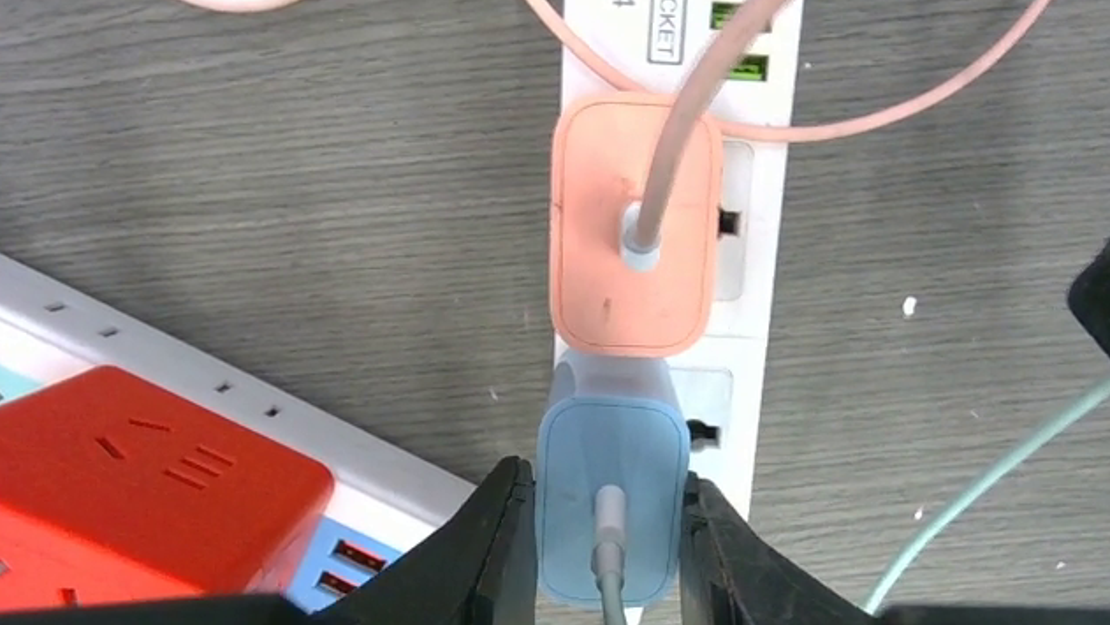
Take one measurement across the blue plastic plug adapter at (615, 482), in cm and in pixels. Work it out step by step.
Actual span ≈ 2.6 cm
Opposite edges: (536, 474), (683, 489)
Apparent span = √((683 − 536)² + (489 − 474)²) = 148 px
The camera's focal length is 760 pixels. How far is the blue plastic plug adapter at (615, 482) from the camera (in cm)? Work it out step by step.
Depth = focal length × actual span ÷ apparent span = 760 × 2.6 ÷ 148 = 13.4 cm
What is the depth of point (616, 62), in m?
0.156
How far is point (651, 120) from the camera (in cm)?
11.6
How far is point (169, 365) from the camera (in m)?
0.183
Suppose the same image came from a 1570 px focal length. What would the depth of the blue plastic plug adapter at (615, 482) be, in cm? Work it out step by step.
Depth = focal length × actual span ÷ apparent span = 1570 × 2.6 ÷ 148 = 27.6 cm
